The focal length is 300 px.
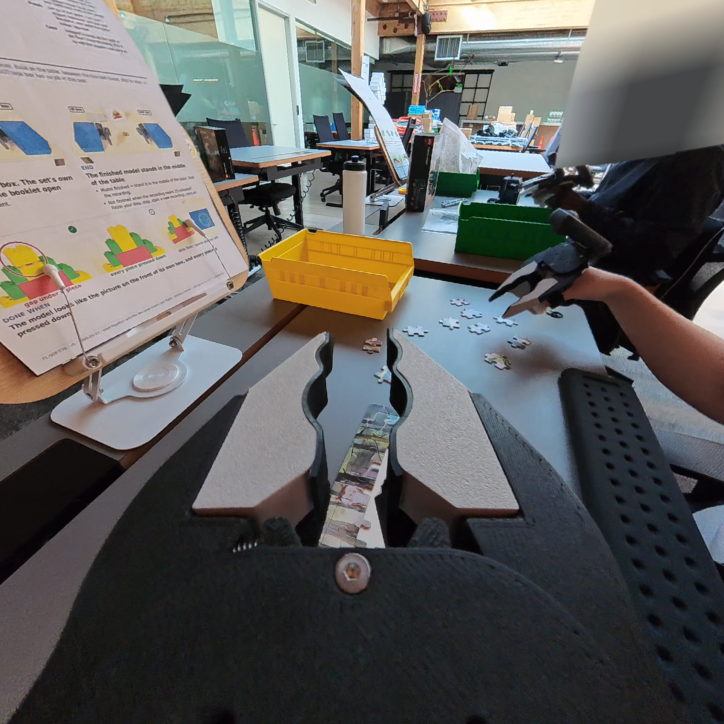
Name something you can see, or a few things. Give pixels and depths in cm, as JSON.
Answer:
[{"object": "yellow bin", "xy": [333, 282], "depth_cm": 61.0}, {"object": "assembled puzzle", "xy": [364, 470], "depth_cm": 36.3}]

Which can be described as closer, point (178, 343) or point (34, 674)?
point (34, 674)

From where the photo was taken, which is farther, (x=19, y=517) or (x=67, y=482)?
(x=67, y=482)

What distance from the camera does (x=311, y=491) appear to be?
7.2 centimetres

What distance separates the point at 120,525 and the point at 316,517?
0.286 m

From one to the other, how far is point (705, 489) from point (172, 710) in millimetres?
749

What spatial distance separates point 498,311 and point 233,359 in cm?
55.3

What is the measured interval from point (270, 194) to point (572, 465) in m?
3.199

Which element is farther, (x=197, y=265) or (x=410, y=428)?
(x=197, y=265)

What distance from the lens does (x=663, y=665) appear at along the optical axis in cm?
22.4

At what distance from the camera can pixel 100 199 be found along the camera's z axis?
1.028 feet

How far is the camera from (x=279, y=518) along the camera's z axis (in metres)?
0.061

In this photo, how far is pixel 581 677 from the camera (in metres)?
0.040

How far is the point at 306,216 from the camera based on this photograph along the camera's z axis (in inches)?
161.67

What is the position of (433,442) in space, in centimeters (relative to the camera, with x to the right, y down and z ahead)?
(1.8, 2.1, 7.8)

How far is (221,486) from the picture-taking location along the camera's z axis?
0.068 m

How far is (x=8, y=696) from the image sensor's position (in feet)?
0.713

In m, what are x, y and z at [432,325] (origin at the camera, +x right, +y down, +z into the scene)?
(0.144, -0.075, 0.623)
